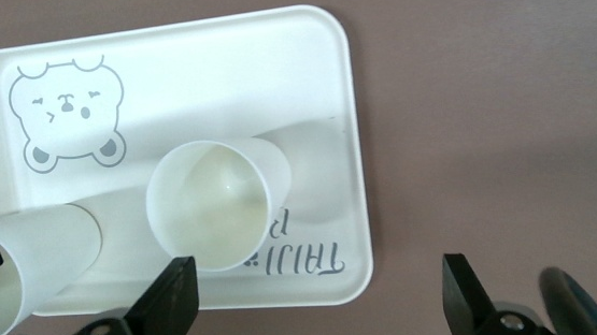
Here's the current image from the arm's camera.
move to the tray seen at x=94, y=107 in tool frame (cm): 19 to the left; 4 up; 18 forward
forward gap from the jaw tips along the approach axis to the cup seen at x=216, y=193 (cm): 15
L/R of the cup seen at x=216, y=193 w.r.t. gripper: left
